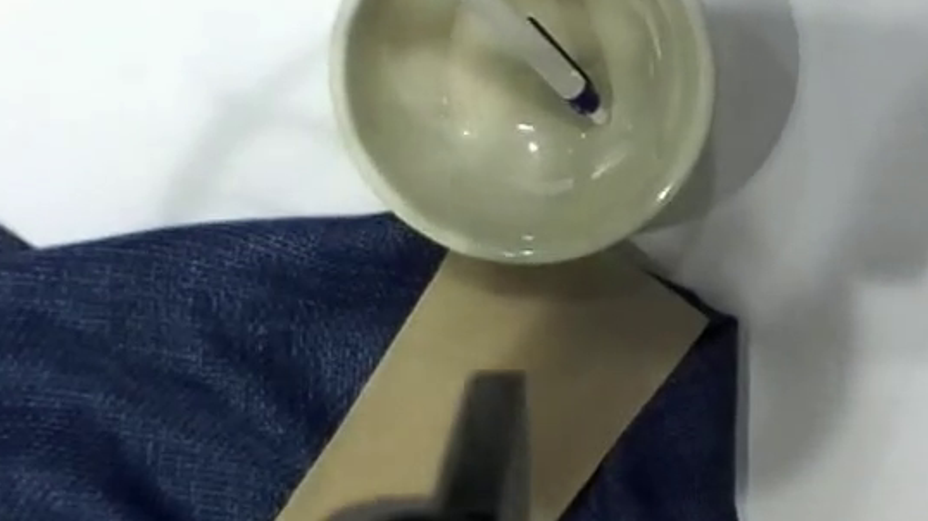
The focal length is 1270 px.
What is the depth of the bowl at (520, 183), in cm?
44.0
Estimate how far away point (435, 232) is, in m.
0.450
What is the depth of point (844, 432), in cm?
54.6
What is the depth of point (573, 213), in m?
0.471
